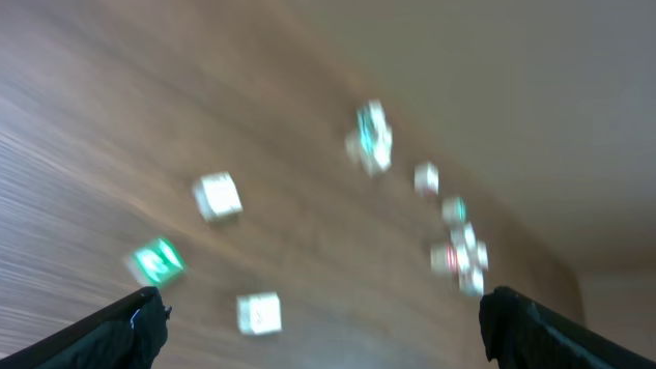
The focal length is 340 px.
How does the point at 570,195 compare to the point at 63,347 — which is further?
the point at 570,195

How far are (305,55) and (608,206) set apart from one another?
2.322 ft

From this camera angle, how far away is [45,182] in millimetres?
260

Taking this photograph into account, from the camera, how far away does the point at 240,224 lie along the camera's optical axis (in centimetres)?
35.3

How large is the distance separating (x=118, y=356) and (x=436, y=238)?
54.4cm

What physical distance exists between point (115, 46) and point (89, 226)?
0.177 metres

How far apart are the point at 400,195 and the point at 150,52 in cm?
38.8

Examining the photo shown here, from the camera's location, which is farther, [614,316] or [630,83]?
[614,316]

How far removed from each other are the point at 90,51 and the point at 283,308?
311 mm

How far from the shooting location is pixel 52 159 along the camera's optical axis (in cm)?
26.7

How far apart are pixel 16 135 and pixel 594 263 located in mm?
1198

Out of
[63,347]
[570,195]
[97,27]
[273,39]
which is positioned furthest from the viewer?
[570,195]

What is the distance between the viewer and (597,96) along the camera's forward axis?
0.505 metres

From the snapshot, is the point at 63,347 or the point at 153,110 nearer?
the point at 63,347

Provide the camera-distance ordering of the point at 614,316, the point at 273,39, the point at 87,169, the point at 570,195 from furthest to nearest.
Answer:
the point at 614,316 → the point at 570,195 → the point at 273,39 → the point at 87,169

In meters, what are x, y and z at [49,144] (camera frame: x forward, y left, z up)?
(0.269, 0.225, 0.032)

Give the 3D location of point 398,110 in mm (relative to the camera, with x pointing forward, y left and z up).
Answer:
(604, -126, 133)

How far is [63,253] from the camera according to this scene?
255mm

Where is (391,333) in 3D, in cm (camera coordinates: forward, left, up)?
(44.2, -8.3, -19.6)

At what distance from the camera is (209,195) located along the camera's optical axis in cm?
31.1

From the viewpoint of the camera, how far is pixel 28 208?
24.9 cm

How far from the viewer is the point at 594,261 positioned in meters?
0.901

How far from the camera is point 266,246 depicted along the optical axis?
36.5cm
